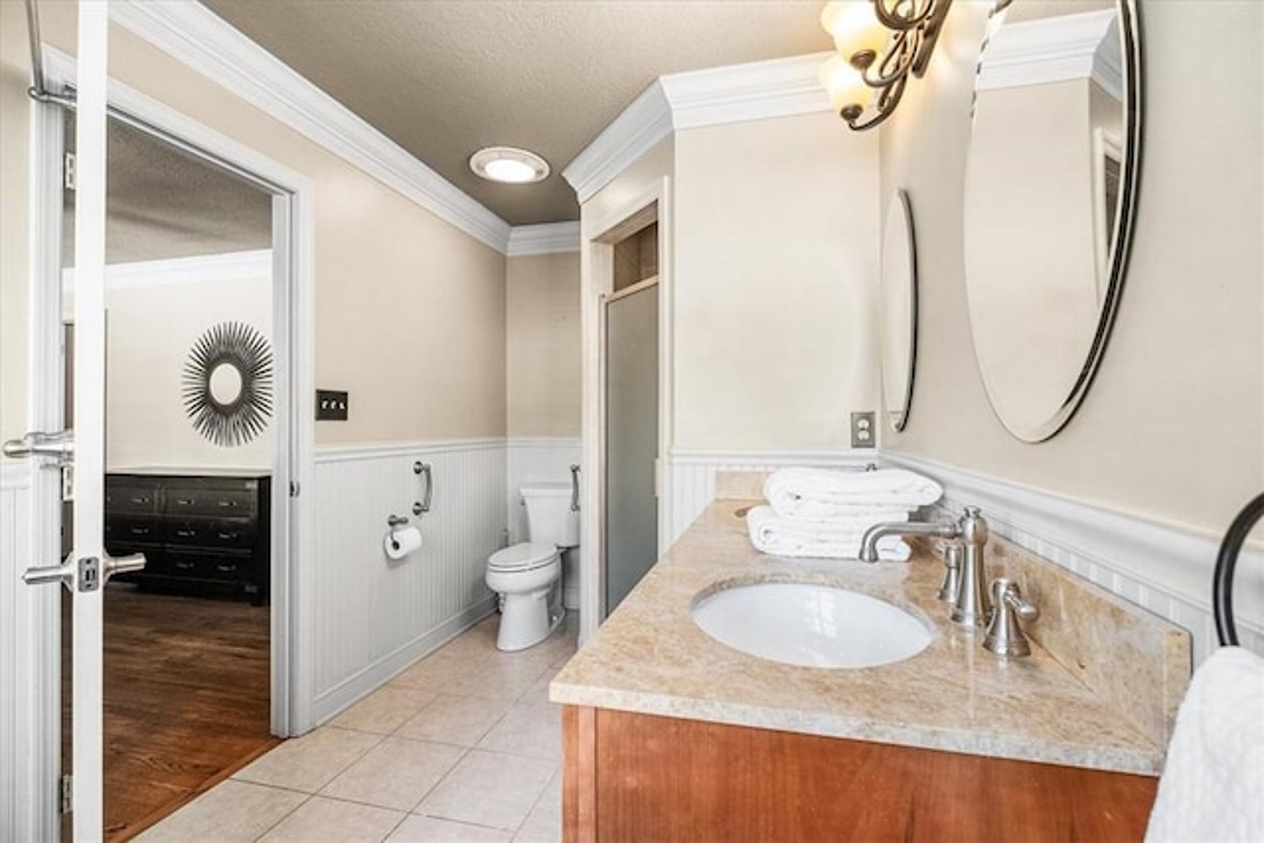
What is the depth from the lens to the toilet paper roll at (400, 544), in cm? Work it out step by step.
Opposite edges: (383, 541), (422, 541)
Real size parallel to the image plane ≈ 17.4 cm
Size in pixels = 422 − 383 = 39 px
Focal length ≈ 560 px
Distance = focal length × real size / size in pixels = 560 × 17.4 / 39 = 249.8 cm
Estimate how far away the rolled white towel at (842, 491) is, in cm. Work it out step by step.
Opposite edges: (762, 490), (943, 494)
Real size parallel to the image plane ≈ 38.6 cm
Size in pixels = √((943 − 762)² + (494 − 490)²) = 181 px
Distance = focal length × real size / size in pixels = 560 × 38.6 / 181 = 119.4 cm
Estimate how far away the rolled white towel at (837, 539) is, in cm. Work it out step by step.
Opposite edges: (746, 527), (911, 549)
Real size parallel to the image plane ≈ 35.4 cm
Size in pixels = √((911 − 746)² + (549 − 527)²) = 166 px
Distance = focal length × real size / size in pixels = 560 × 35.4 / 166 = 119.4 cm
